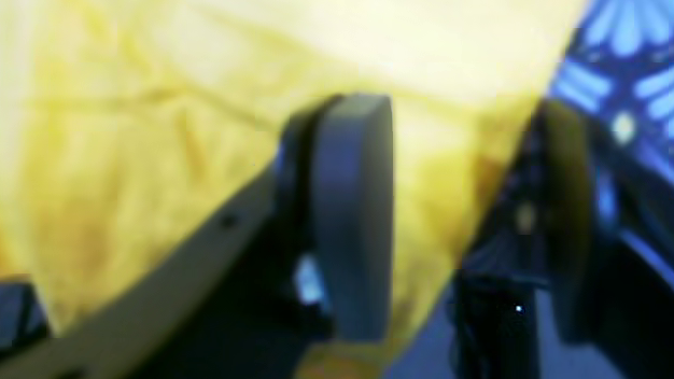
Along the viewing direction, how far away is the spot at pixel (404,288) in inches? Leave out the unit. 5.1
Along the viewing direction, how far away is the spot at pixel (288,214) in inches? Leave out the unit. 3.5
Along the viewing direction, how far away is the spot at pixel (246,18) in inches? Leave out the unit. 5.7
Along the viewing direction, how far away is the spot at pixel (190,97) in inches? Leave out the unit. 6.1
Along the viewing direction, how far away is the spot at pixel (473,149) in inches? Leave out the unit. 4.7
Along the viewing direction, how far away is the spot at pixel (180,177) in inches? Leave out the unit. 6.4
